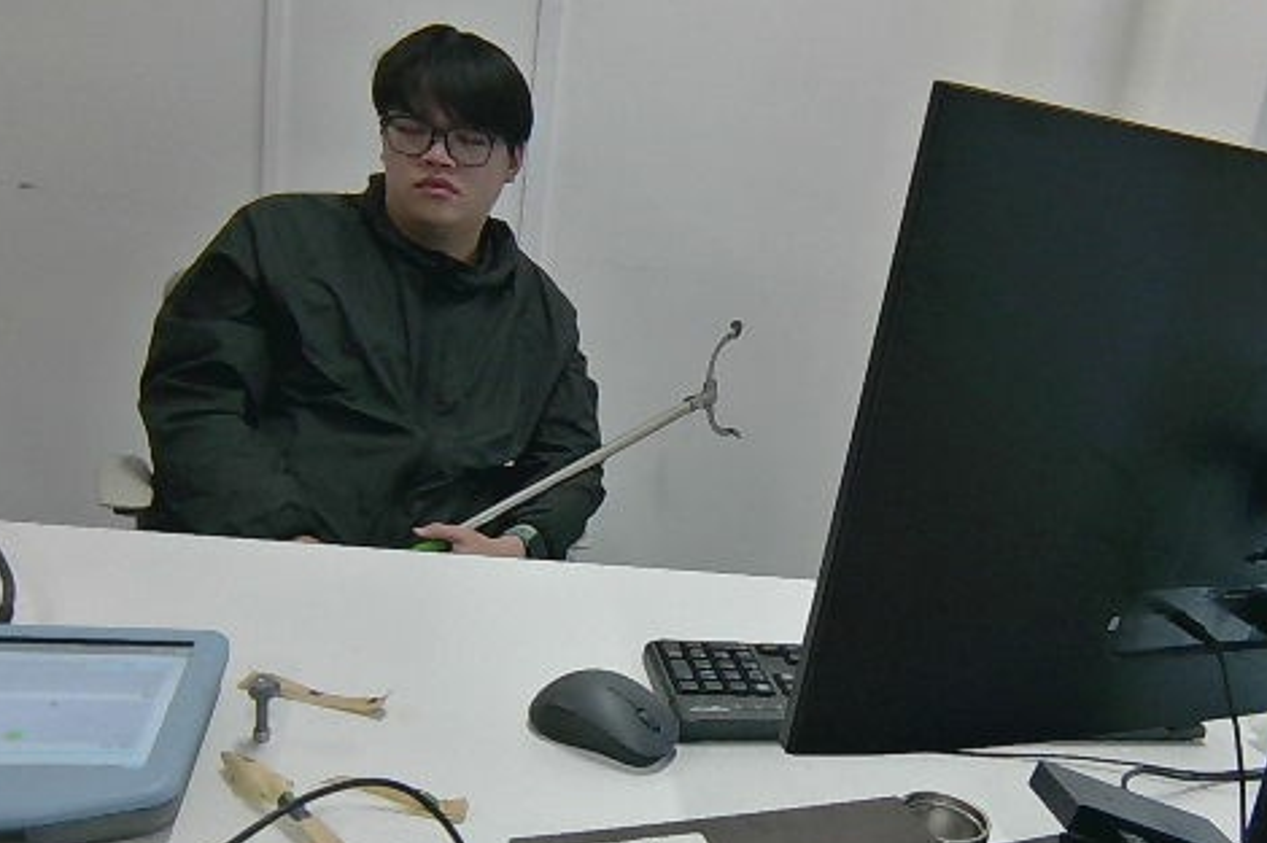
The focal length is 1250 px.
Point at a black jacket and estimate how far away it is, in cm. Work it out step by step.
Location: (354, 386)
Edges: (146, 362), (583, 362)
Span in the image = 583 - 146 = 437 px
True span: about 53.8 cm
Distance = focal length * true span / span in the image = 1250 * 53.8 / 437 = 153.9 cm
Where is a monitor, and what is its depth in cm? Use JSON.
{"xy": [1147, 327], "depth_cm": 58.0}
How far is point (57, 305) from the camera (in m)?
2.078
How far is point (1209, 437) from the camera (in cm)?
62.9
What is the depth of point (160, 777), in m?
0.680
